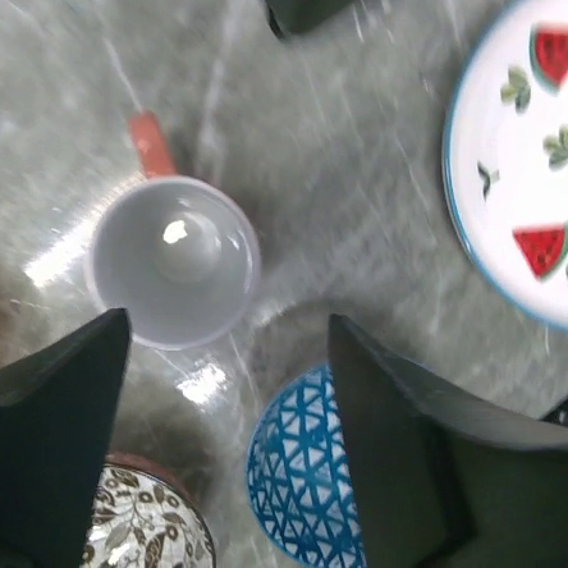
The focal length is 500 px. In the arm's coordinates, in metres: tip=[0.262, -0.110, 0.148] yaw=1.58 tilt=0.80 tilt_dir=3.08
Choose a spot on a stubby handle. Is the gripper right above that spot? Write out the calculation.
Stubby handle: at (145, 129)
Where the gripper would land: (224, 281)
Gap right in the image ~ -0.034 m
Gap up in the image ~ 0.068 m
Image right, in the arm's axes = (cos(yaw), sin(yaw)) = (cos(1.58), sin(1.58)) = (-0.009, 1.000)
Image up, in the arm's axes = (-sin(yaw), cos(yaw)) = (-1.000, -0.009)
Move = gap right * image right + gap up * image up = -0.034 * (-0.009, 1.000) + 0.068 * (-1.000, -0.009) = (-0.068, -0.035) m
Goal = tip + move = (0.262, -0.110) + (-0.068, -0.035) = (0.194, -0.145) m
Distance to move = sqrt((-0.068)**2 + (-0.035)**2) = 0.076 m
Lined up (within 0.02 m)? 0.076 >= 0.02, so no
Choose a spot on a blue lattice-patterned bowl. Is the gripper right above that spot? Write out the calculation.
Blue lattice-patterned bowl: at (302, 498)
Where the gripper would land: (224, 281)
Gap right in the image ~ 0.042 m
Gap up in the image ~ -0.119 m
Image right, in the arm's axes = (cos(yaw), sin(yaw)) = (cos(1.58), sin(1.58)) = (-0.009, 1.000)
Image up, in the arm's axes = (-sin(yaw), cos(yaw)) = (-1.000, -0.009)
Move = gap right * image right + gap up * image up = 0.042 * (-0.009, 1.000) + (-0.119) * (-1.000, -0.009) = (0.119, 0.043) m
Goal = tip + move = (0.262, -0.110) + (0.119, 0.043) = (0.381, -0.067) m
Distance to move = sqrt(0.119**2 + 0.043**2) = 0.127 m
Lined up (within 0.02 m)? 0.127 >= 0.02, so no
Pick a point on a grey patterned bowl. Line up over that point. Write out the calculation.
Grey patterned bowl: at (149, 526)
Where the gripper would land: (224, 281)
Gap right in the image ~ -0.044 m
Gap up in the image ~ -0.147 m
Image right, in the arm's axes = (cos(yaw), sin(yaw)) = (cos(1.58), sin(1.58)) = (-0.009, 1.000)
Image up, in the arm's axes = (-sin(yaw), cos(yaw)) = (-1.000, -0.009)
Move = gap right * image right + gap up * image up = -0.044 * (-0.009, 1.000) + (-0.147) * (-1.000, -0.009) = (0.147, -0.043) m
Goal = tip + move = (0.262, -0.110) + (0.147, -0.043) = (0.409, -0.153) m
Distance to move = sqrt(0.147**2 + (-0.043)**2) = 0.153 m
Already lined up (within 0.02 m)? 0.153 >= 0.02, so no
